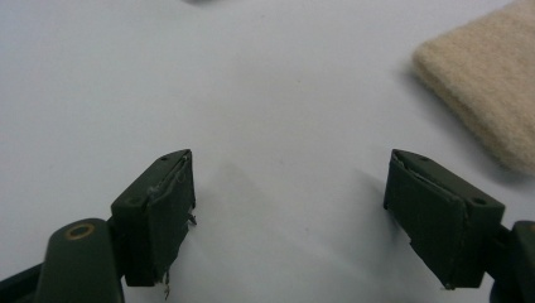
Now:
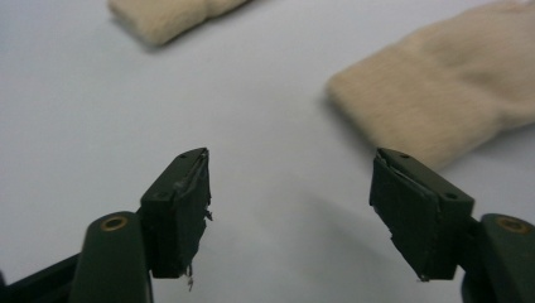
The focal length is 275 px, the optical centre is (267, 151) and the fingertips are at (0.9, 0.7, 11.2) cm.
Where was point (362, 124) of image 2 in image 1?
[468, 101]
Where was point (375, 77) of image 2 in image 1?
[482, 47]
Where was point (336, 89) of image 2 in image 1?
[429, 58]
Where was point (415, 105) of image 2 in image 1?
out of view
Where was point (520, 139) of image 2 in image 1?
out of view
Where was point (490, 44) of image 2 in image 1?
out of view
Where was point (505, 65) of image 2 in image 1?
out of view
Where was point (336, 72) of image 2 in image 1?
[427, 40]
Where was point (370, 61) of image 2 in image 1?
[473, 28]
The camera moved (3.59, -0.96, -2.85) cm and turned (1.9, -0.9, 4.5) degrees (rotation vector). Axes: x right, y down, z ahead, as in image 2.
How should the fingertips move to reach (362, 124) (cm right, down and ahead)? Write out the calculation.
Match in image 1: (468, 101)
Lens distortion: small
With the camera's turn undone = (468, 101) rotated by (-1.9, 0.9, -4.5) degrees = (469, 94)
Parallax in x = 469 - 362 = 107 px
Pixels from centre = 469 - 267 = 202 px
Depth = (focal length · move right - pixels from centre · move ahead) / parallax = (275 · 3.59 - 202 · (-2.85)) / 107 = (987.25 - (-575.7)) / 107 = 1562.95 / 107 = 14.6 cm
Right of the camera = (x - centre x) · depth / focal length = (362 - 267) · 14.6 / 275 = 5.0 cm
Down from the camera = (y - centre y) · depth / focal length = (124 - 151) · 14.6 / 275 = -1.4 cm
From the fingertips = (right, down, depth) - fingertips = (5.0, -1.4, 14.6) - (0.9, 0.7, 11.2) = (4.1, -2.1, 3.4) cm
Would closing now pinch that exact spot? no
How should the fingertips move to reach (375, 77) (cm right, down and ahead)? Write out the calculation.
Match in image 1: (482, 47)
Lens distortion: small
With the camera's turn undone = (482, 47) rotated by (-1.9, 0.9, -4.5) degrees = (478, 39)
Parallax in x = 478 - 375 = 103 px
Pixels from centre = 478 - 267 = 211 px
Depth = (focal length · move right - pixels from centre · move ahead) / parallax = (275 · 3.59 - 211 · (-2.85)) / 103 = (987.25 - (-601.35)) / 103 = 1588.6 / 103 = 15.4 cm
Right of the camera = (x - centre x) · depth / focal length = (375 - 267) · 15.4 / 275 = 6.0 cm
Down from the camera = (y - centre y) · depth / focal length = (77 - 151) · 15.4 / 275 = -4.1 cm
From the fingertips = (right, down, depth) - fingertips = (6.0, -4.1, 15.4) - (0.9, 0.7, 11.2) = (5.1, -4.8, 4.2) cm
Would closing now pinch that exact spot? no
